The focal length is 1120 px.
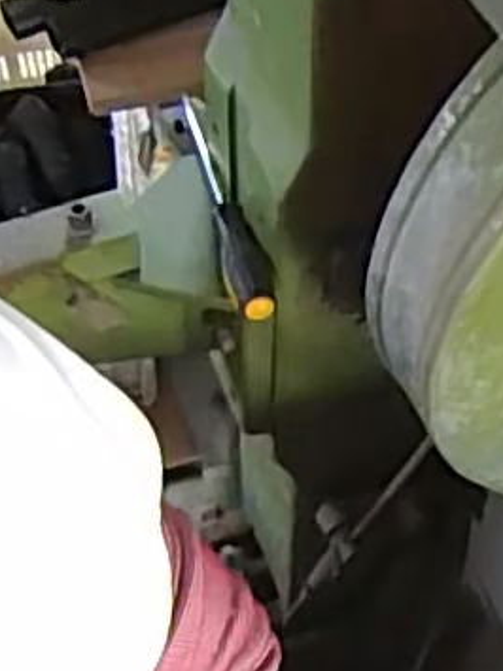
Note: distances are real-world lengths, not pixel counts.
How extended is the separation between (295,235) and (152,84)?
34.5 cm

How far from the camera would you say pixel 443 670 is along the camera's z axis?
1.373 m

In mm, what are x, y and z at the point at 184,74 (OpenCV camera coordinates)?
(-63, -239, 1053)

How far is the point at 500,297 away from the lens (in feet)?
1.770

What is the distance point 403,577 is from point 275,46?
60.9 centimetres

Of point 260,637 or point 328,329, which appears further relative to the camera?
point 328,329

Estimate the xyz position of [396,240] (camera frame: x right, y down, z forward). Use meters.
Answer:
(0.073, -0.047, 0.577)

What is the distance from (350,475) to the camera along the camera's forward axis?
101.9 centimetres

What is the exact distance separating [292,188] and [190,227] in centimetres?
11.2

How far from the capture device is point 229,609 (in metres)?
0.379

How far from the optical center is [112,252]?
0.810m

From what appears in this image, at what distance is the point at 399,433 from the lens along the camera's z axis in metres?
0.981

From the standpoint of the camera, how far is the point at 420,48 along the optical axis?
2.119 ft

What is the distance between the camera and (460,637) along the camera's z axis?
1.374 m

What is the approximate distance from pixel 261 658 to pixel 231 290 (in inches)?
17.02

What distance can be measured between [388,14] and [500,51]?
132mm

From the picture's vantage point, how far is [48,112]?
1.867 meters

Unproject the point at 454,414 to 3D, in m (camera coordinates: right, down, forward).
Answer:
(0.109, 0.043, 0.608)

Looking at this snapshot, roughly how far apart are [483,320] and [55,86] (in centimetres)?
145.3
